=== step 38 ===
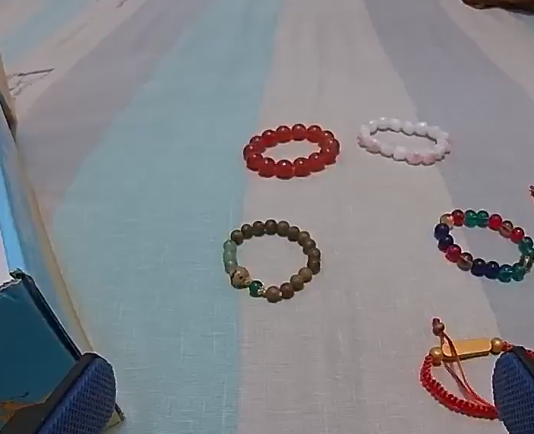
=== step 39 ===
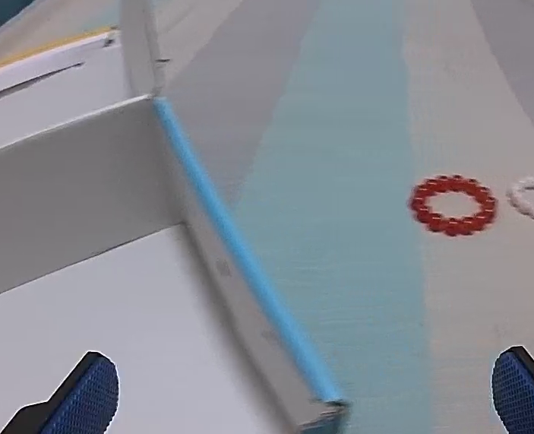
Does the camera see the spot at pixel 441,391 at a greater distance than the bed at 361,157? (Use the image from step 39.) No.
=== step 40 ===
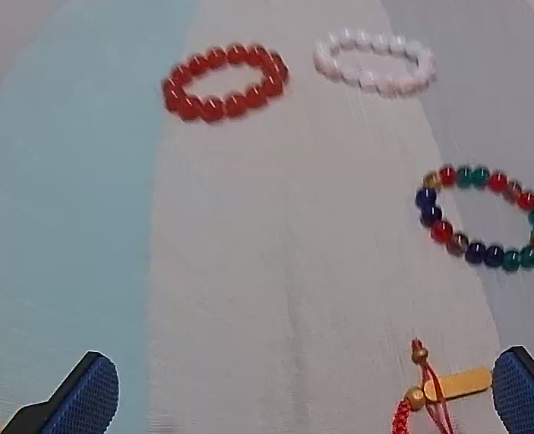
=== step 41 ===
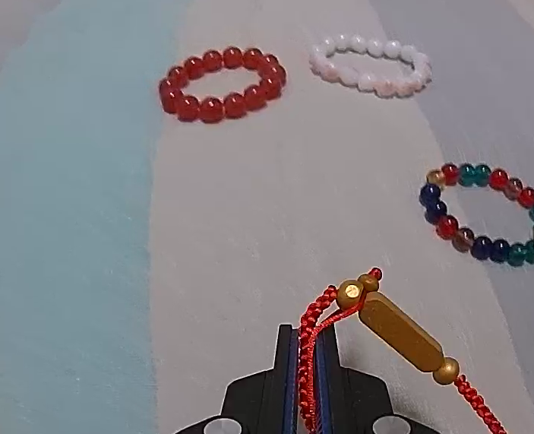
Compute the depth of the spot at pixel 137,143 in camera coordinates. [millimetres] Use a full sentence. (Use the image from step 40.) The spot at pixel 137,143 lies at roughly 255 millimeters from the camera.
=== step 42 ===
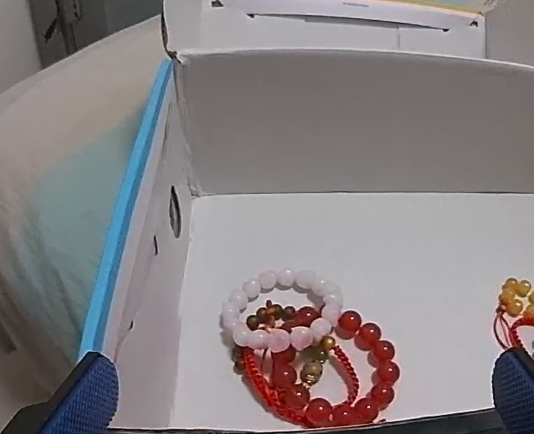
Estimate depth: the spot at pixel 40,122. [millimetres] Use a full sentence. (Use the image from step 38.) Along the camera's viewing axis, the spot at pixel 40,122 is 479 millimeters out.
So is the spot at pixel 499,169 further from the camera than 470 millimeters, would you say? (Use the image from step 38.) No.
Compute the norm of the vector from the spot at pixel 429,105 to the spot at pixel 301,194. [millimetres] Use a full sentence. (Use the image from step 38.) The Euclidean distance from the spot at pixel 429,105 to the spot at pixel 301,194 measures 194 millimeters.
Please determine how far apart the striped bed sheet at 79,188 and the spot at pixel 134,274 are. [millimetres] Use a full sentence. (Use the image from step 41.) The actual distance between the striped bed sheet at 79,188 and the spot at pixel 134,274 is close to 65 millimeters.
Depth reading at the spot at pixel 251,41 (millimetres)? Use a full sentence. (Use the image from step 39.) The picture puts the spot at pixel 251,41 at a depth of 675 millimeters.
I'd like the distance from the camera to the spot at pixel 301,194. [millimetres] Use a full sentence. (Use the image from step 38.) Relative to the camera, the spot at pixel 301,194 sits at a depth of 340 millimeters.
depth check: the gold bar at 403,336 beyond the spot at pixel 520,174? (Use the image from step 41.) No.
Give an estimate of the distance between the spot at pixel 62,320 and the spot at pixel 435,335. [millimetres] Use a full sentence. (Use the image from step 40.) Measured in 3D, the distance from the spot at pixel 62,320 to the spot at pixel 435,335 is 162 millimeters.
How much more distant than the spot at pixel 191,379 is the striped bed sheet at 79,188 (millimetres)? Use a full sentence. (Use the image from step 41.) The distance from the camera to the striped bed sheet at 79,188 exceeds that to the spot at pixel 191,379 by 62 millimeters.
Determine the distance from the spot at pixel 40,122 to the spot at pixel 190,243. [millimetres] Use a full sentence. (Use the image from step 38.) The real-world distance between the spot at pixel 40,122 and the spot at pixel 190,243 is approximately 298 millimeters.
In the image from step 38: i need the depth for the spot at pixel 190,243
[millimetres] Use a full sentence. Seen from the camera, the spot at pixel 190,243 lies at a depth of 306 millimeters.
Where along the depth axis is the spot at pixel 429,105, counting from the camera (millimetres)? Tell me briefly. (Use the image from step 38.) The depth of the spot at pixel 429,105 is 439 millimeters.
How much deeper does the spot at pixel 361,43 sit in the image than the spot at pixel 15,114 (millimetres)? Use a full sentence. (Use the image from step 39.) Relative to the camera, the spot at pixel 361,43 is deeper than the spot at pixel 15,114 by 188 millimeters.
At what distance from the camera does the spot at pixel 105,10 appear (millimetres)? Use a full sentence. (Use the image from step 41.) The camera sees the spot at pixel 105,10 at a depth of 375 millimeters.
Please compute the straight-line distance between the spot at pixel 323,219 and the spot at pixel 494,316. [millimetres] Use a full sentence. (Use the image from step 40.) The spot at pixel 323,219 and the spot at pixel 494,316 are 89 millimeters apart.
